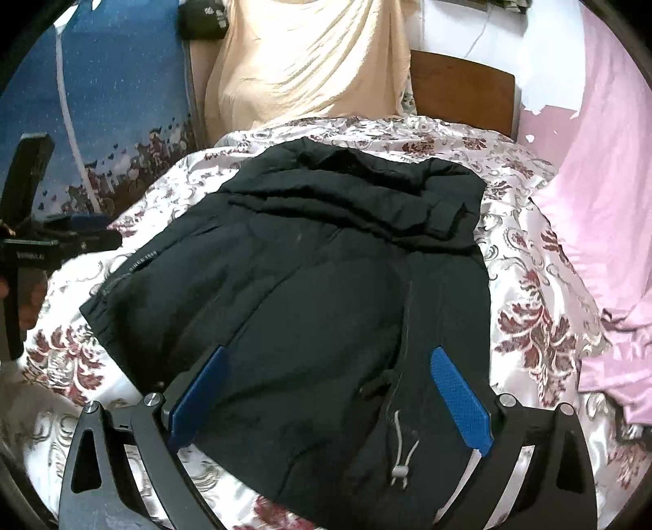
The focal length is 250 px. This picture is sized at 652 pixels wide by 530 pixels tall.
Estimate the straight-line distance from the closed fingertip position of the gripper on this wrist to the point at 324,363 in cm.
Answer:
5.1

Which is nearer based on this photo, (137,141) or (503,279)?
(503,279)

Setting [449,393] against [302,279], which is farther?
[302,279]

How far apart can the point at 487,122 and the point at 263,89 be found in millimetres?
1377

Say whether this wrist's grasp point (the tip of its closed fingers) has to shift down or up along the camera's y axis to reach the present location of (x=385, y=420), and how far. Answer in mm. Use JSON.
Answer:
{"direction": "down", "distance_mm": 61}

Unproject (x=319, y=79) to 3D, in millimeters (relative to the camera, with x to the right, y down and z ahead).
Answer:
(-36, -1064, 1040)

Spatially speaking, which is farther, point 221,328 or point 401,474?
point 221,328

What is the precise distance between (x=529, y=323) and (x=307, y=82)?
1419 mm

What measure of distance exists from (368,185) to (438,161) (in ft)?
0.634

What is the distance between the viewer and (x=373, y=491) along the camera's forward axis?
0.117 m

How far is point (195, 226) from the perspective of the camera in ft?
1.232

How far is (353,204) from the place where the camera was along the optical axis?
0.346 metres

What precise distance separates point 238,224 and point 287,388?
0.289 meters

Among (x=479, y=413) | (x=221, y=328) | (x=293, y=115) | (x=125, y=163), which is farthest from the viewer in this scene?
(x=293, y=115)

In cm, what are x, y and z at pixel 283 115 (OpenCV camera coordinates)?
(-21.7, -82.4, 107.5)

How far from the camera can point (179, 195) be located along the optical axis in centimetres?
52.5

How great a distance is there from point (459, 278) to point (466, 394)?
253mm

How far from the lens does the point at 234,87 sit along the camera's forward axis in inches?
41.22

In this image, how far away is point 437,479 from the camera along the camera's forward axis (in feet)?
0.371

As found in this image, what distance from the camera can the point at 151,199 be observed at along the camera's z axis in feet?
1.694

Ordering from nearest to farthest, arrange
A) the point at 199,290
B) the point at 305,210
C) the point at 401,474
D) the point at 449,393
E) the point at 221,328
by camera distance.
the point at 449,393
the point at 401,474
the point at 221,328
the point at 199,290
the point at 305,210

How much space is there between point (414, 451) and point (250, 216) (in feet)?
1.300

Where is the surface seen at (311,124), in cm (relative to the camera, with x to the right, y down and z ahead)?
(-6.6, -65.6, 93.8)

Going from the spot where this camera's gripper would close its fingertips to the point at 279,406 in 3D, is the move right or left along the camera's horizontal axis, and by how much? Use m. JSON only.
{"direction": "left", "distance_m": 0.034}

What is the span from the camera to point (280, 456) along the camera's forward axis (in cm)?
14.1

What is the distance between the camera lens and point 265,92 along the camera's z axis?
105.4 centimetres

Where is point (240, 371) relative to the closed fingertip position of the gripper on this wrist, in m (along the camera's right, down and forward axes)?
(-0.064, 0.033, 0.040)
